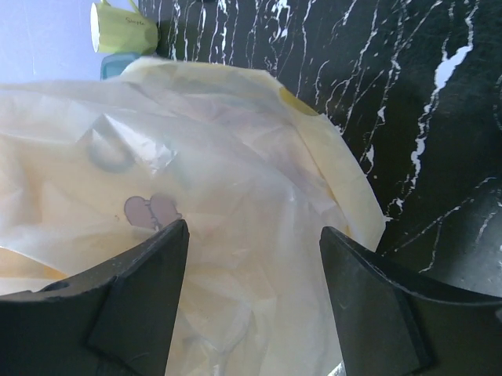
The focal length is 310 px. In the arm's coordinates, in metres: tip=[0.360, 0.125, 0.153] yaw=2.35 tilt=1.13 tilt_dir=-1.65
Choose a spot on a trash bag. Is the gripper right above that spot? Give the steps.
Trash bag: pixel (208, 145)
Where the gripper would land: (406, 201)
Gap right in the picture ≈ -0.044 m
Gap up in the picture ≈ 0.042 m
Picture right, in the arm's axes = (cos(yaw), sin(yaw)) = (cos(2.35), sin(2.35)) = (-0.703, 0.711)
Picture up, in the arm's axes = (-sin(yaw), cos(yaw)) = (-0.711, -0.703)
Move = gap right × picture right + gap up × picture up = -0.044 × (-0.703, 0.711) + 0.042 × (-0.711, -0.703) = (0.001, -0.061) m
Goal = tip + move = (0.360, 0.125) + (0.001, -0.061) = (0.361, 0.064) m
Distance to move = √(0.001² + (-0.061)²) = 0.061 m
Lined up (within 0.02 m)? 0.061 ≥ 0.02, so no
